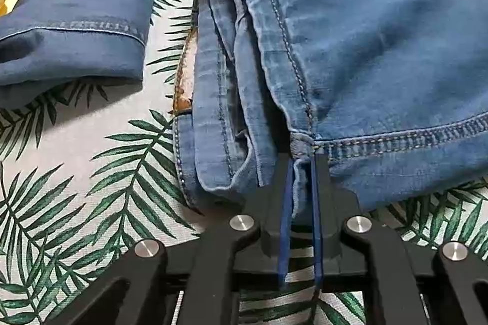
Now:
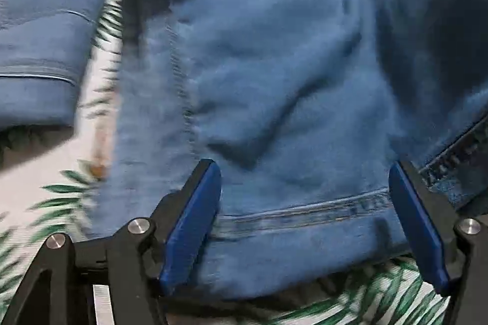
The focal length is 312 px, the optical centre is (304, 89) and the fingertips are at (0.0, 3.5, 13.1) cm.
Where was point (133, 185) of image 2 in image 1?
[226, 116]
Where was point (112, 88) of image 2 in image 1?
[178, 44]
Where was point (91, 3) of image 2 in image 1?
out of view
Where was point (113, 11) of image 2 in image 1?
out of view
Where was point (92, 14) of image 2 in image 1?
out of view
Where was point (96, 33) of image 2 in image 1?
[154, 2]
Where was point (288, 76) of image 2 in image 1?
[370, 24]
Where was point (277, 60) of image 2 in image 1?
[359, 12]
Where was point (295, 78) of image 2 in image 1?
[376, 27]
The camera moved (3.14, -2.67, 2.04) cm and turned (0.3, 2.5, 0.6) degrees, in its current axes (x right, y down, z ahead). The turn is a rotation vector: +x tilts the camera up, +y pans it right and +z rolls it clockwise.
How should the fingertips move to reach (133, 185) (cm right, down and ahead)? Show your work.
In image 1: (226, 116)
Lens distortion: too large to triangulate
Estimated depth ≈ 11.0 cm
Right of the camera ≈ -7.1 cm
Down from the camera ≈ 4.0 cm
Offset = (right, down, depth) - fingertips = (-7.1, 4.0, 11.0) - (0.0, 3.5, 13.1) = (-7.1, 0.5, -2.1) cm
Between the fingers? no
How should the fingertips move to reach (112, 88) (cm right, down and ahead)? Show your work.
In image 1: (178, 44)
Lens distortion: too large to triangulate
Estimated depth ≈ 18.4 cm
Right of the camera ≈ -13.2 cm
Down from the camera ≈ -0.1 cm
Offset = (right, down, depth) - fingertips = (-13.2, -0.1, 18.4) - (0.0, 3.5, 13.1) = (-13.2, -3.6, 5.3) cm
Between the fingers? no
